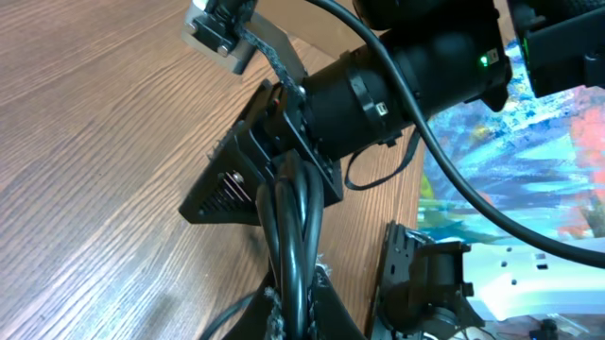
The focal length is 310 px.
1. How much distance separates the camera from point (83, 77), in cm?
48.3
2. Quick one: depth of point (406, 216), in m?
0.573
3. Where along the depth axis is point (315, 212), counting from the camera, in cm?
8.7
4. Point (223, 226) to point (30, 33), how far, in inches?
17.7
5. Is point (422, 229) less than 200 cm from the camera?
Yes
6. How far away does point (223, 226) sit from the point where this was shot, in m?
0.432
